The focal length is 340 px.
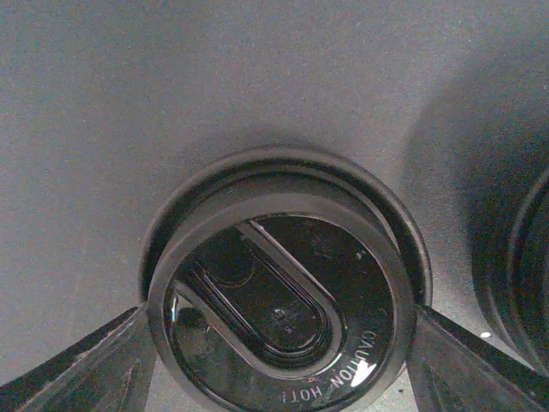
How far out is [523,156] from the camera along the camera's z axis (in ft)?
0.347

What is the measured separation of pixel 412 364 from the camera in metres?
0.089

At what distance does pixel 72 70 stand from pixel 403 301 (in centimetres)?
12.4

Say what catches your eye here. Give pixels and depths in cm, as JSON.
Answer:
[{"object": "black lid", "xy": [279, 318], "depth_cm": 9.3}]

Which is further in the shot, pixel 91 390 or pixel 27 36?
pixel 27 36

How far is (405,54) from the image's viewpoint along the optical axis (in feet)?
0.336

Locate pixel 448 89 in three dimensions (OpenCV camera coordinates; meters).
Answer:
(0.055, -0.037, 0.104)

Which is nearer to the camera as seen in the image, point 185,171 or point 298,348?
point 298,348

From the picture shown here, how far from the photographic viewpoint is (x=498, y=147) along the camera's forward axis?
10.6cm

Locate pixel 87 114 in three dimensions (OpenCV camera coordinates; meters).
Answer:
(-0.062, -0.031, 0.112)

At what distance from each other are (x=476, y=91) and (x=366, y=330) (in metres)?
0.080

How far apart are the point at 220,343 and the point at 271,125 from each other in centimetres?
6.8

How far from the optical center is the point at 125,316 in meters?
0.083

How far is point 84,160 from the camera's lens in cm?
11.5

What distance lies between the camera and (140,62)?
10.8 centimetres

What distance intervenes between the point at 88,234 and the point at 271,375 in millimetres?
80

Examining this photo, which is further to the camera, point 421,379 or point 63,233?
point 63,233

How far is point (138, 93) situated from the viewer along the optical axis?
11.0cm
